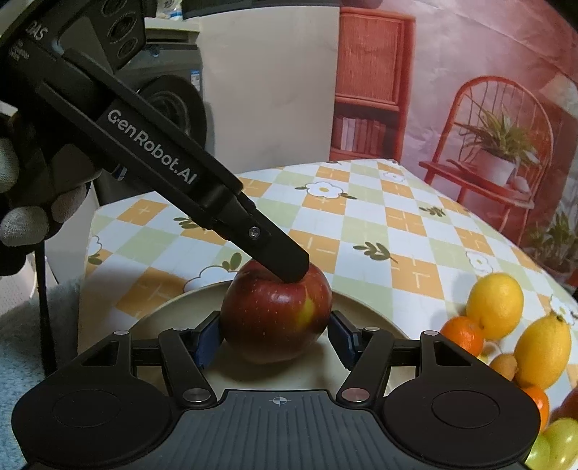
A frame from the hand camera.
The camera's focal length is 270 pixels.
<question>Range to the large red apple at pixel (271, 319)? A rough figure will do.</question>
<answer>The depth is 12cm.</answer>
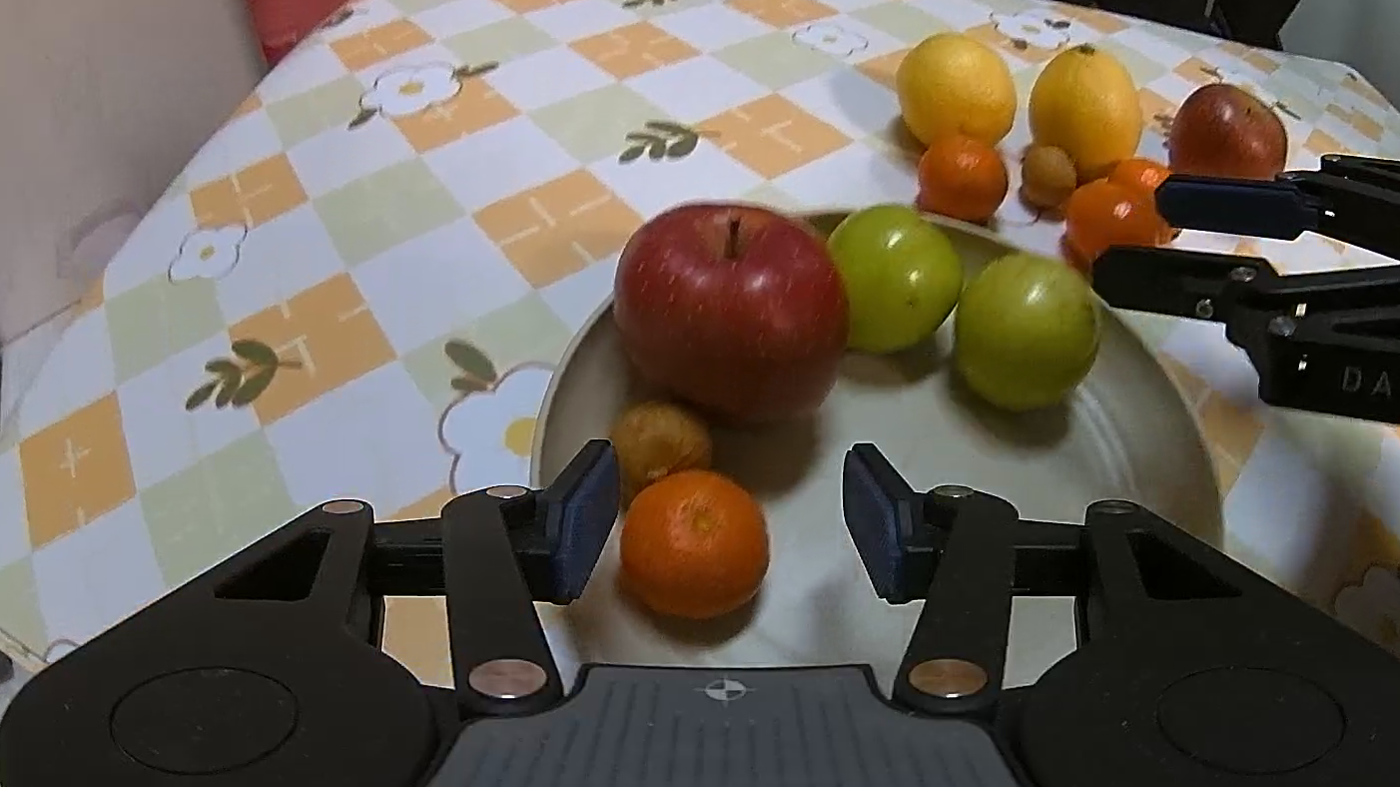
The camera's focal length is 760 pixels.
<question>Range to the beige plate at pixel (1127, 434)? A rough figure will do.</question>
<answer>The depth is 22cm.</answer>
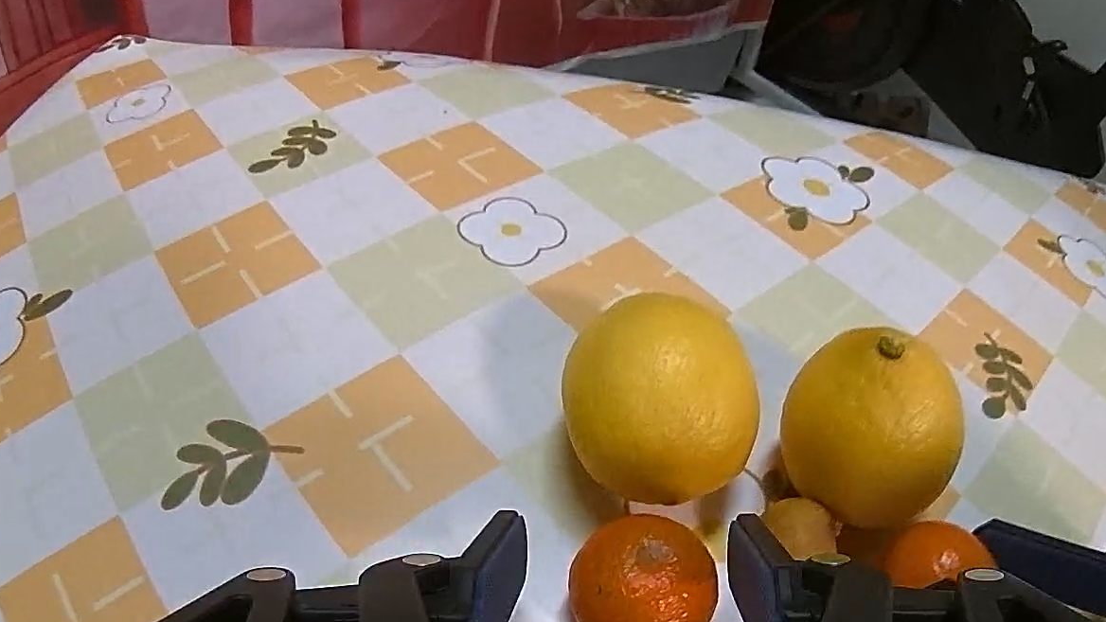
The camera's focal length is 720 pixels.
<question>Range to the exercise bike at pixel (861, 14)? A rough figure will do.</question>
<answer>The depth is 111cm.</answer>
